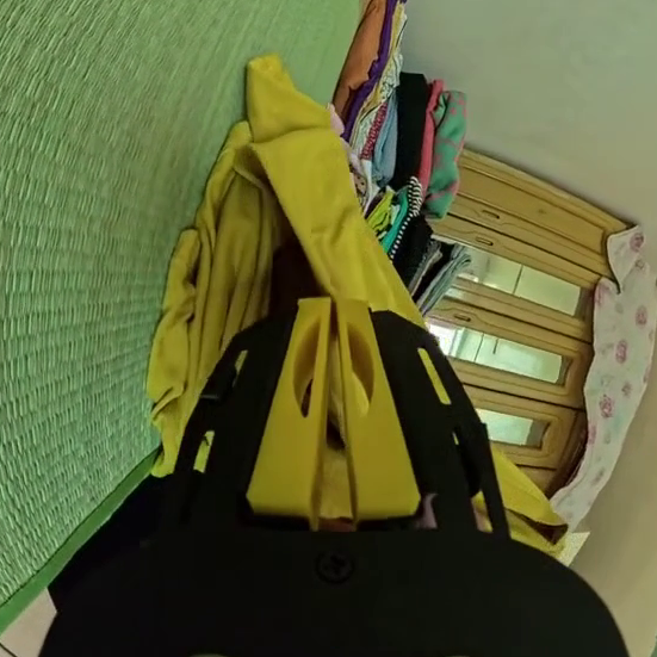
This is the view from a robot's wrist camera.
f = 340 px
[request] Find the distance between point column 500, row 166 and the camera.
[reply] 1125 millimetres
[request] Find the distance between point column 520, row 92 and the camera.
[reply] 706 millimetres
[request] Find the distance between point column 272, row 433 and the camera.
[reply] 76 millimetres
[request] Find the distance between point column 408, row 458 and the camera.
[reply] 71 millimetres
